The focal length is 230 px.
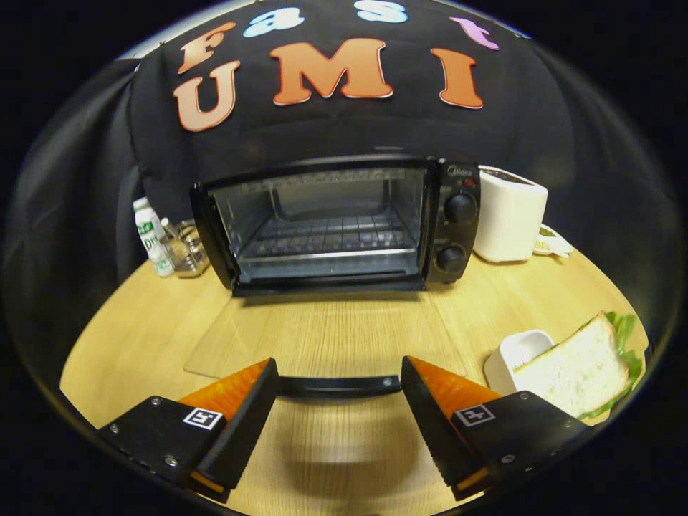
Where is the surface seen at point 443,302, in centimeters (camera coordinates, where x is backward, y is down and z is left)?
(-28.8, 6.7, -13.3)

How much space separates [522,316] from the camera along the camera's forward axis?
0.801 ft

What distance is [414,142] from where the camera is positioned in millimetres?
583

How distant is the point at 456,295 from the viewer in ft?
0.972

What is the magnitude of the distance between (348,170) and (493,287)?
0.919ft

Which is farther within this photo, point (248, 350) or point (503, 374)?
point (248, 350)

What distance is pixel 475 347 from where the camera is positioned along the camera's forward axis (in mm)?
218

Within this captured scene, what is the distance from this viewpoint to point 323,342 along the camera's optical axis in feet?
0.811

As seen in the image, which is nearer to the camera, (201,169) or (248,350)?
(248,350)

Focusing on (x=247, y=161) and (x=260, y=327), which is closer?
(x=260, y=327)

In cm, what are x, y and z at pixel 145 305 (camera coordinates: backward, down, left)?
(-30.6, 9.5, 36.5)

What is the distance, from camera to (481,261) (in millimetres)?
362

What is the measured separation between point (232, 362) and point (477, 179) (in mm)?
355

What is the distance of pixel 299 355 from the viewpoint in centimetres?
23.2

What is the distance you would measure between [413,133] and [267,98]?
44.3 cm

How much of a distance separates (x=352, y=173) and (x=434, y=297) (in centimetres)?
20.9

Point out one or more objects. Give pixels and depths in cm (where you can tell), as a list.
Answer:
- white toaster (509, 213): 28.8 cm
- wooden table (143, 337): 24.2 cm
- toaster oven (331, 224)
- small white dish (517, 350): 16.3 cm
- sandwich (577, 373)
- bottle (153, 236): 33.8 cm

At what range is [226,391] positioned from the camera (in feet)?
0.293
